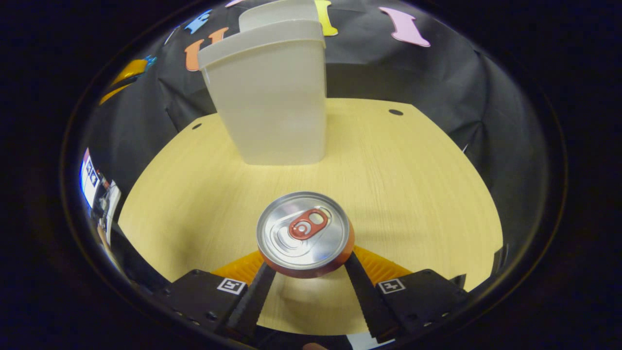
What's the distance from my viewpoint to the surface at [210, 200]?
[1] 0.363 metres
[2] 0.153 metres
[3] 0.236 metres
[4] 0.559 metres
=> 3
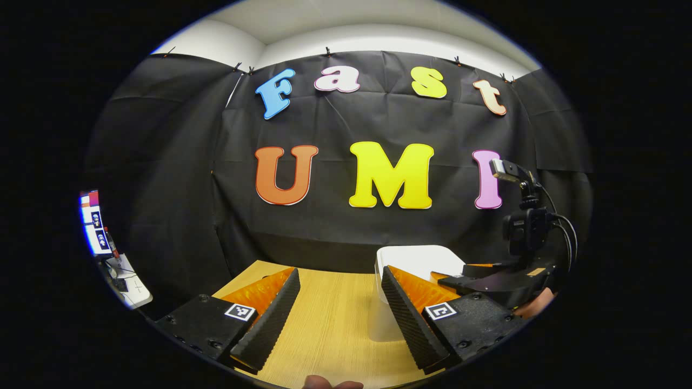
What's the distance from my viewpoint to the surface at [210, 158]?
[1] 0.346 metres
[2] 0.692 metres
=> 2
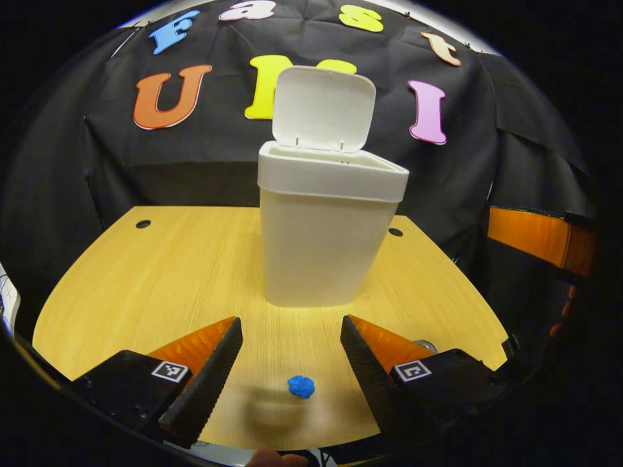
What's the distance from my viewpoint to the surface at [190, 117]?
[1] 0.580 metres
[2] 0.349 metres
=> 1
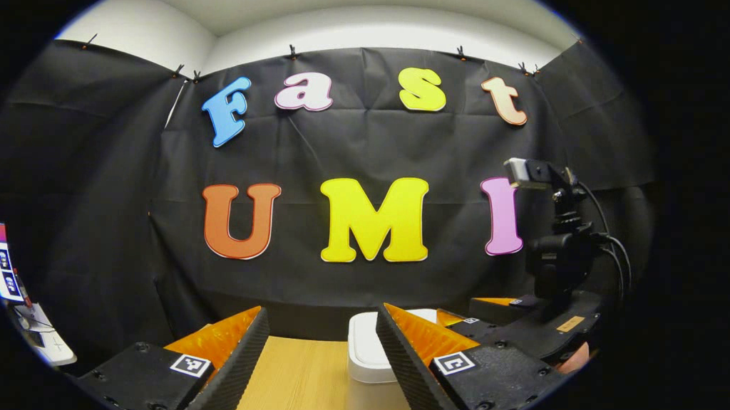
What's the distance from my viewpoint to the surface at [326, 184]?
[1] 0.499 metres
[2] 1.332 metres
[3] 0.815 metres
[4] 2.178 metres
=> 3
